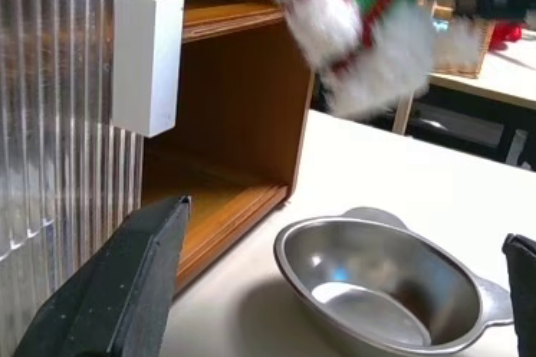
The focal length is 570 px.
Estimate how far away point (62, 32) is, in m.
0.186
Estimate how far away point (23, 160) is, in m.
0.187
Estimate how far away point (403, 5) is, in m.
0.279
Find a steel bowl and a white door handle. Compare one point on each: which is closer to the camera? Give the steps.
Steel bowl: at (388, 295), depth: about 40.1 cm
White door handle: at (147, 61), depth: about 20.5 cm
Compare the depths: 20.5 < 40.1
Answer: white door handle
